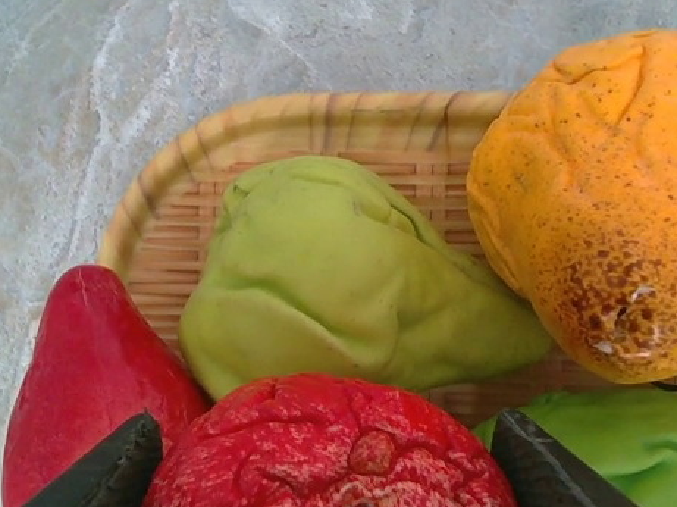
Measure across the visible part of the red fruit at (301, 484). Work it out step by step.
Physical size ≈ 5.0 cm
Endpoints: (151, 484), (507, 484)
Size in pixels = 507 - 151 = 356 px
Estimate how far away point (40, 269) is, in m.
0.199
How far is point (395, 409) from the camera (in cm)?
8.5
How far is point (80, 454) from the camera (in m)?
0.110
